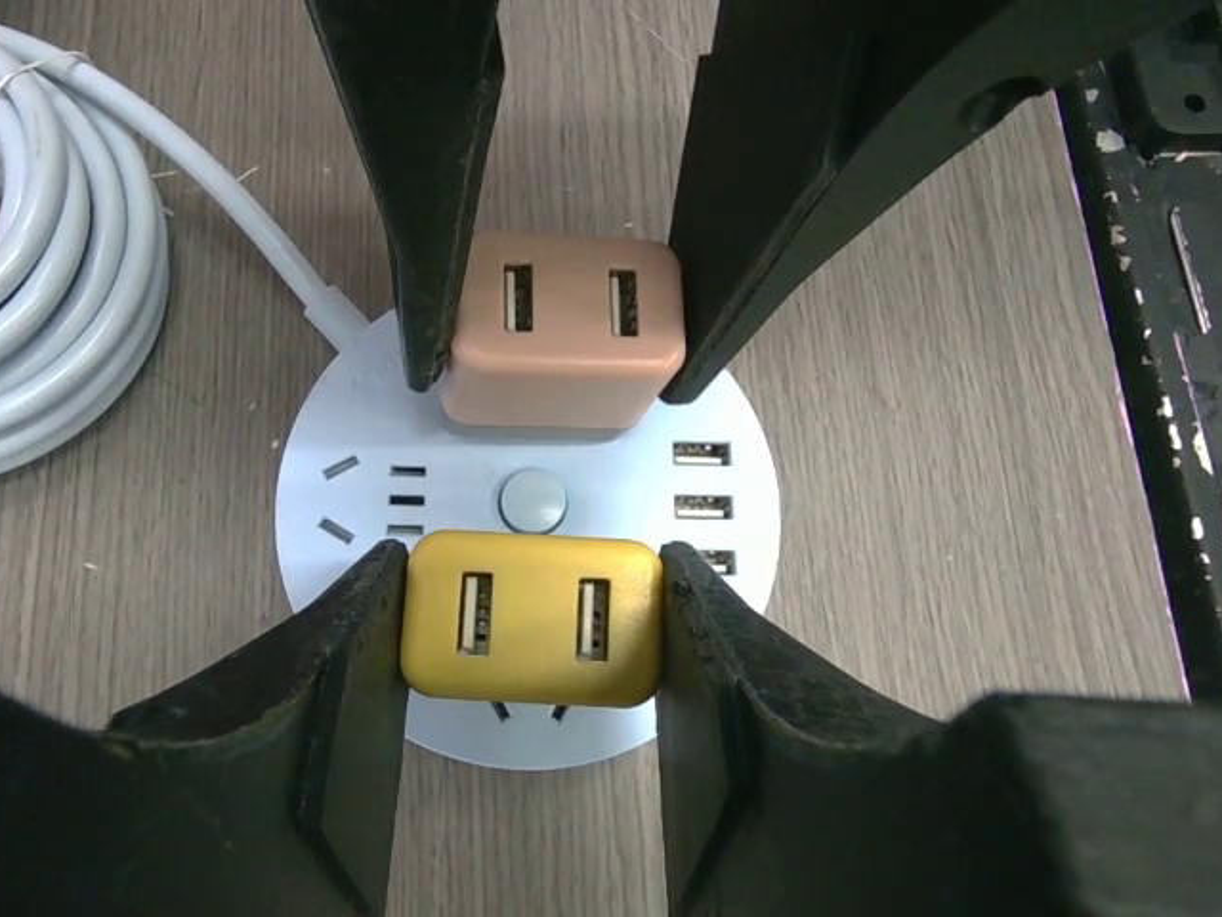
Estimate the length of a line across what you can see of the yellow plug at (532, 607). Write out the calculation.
True span ~ 2.5 cm
Opposite edges: (528, 702), (536, 535)
Span in pixels = sqrt((536 - 528)**2 + (702 - 535)**2) = 167 px
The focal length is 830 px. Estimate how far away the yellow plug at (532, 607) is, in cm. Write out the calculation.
Depth = focal length * true span / span in pixels = 830 * 2.5 / 167 = 12.4 cm
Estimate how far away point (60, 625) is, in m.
0.191
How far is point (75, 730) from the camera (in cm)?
4.2
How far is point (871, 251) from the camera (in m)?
0.231
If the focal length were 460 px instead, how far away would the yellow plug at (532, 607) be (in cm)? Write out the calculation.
Depth = focal length * true span / span in pixels = 460 * 2.5 / 167 = 6.9 cm
